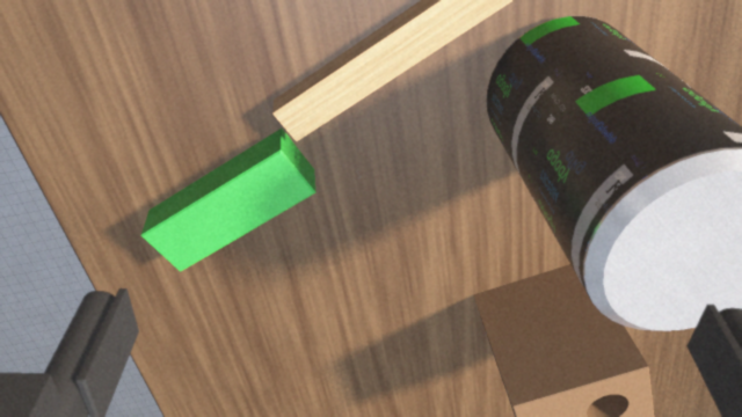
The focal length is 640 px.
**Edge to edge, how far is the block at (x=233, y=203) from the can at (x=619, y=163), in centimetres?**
around 8.2 centimeters

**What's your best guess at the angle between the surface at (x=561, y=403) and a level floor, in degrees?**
around 0°

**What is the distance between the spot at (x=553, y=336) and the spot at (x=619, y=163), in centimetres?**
around 15.1 centimeters

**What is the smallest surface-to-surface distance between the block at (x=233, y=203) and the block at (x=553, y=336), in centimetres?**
around 11.9 centimeters

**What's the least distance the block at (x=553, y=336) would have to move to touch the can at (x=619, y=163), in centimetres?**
around 7.3 centimeters

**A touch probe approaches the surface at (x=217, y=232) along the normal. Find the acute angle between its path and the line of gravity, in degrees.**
around 0°

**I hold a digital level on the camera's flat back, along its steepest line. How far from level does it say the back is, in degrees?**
around 35°

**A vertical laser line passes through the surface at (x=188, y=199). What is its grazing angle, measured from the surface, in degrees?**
around 1°

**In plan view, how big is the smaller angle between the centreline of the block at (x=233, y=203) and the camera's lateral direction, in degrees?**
around 31°

